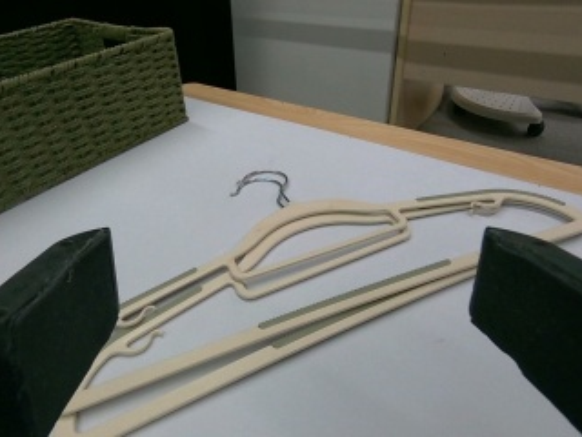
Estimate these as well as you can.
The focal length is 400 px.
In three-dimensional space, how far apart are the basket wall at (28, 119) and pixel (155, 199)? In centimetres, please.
~15.4 centimetres
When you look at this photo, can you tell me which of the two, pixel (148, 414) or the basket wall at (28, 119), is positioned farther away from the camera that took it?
The basket wall at (28, 119)
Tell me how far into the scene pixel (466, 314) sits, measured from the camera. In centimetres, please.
~27.3 centimetres
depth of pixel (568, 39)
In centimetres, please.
~116.3 centimetres
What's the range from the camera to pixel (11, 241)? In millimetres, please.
~350 millimetres
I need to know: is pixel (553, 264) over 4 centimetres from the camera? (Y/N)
Y
